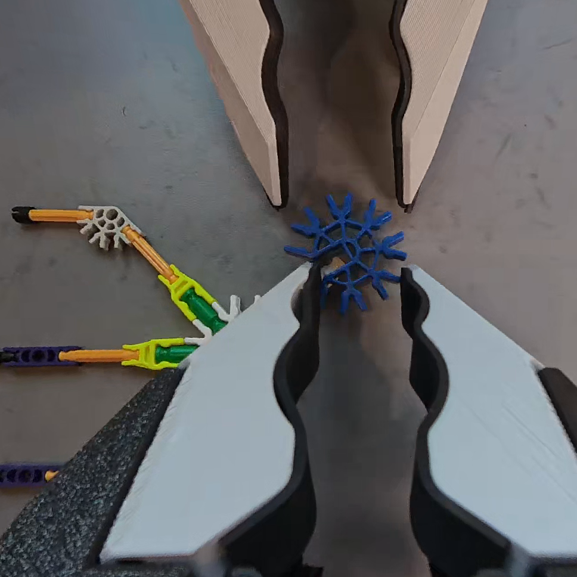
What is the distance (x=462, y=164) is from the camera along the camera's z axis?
0.164 m

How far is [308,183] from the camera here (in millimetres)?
170

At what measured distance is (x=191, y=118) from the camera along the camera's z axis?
182 millimetres

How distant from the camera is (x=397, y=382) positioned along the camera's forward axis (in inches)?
5.93

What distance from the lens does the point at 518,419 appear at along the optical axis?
0.252ft

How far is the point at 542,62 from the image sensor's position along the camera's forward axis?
167 mm

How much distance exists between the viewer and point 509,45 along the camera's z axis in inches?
6.72

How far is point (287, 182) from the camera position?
0.159m

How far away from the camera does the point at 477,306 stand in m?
0.152

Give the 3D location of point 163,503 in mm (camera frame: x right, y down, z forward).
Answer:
(-17, 31, 71)

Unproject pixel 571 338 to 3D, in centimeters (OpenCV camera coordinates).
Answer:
(9.4, 1.7, 14.5)
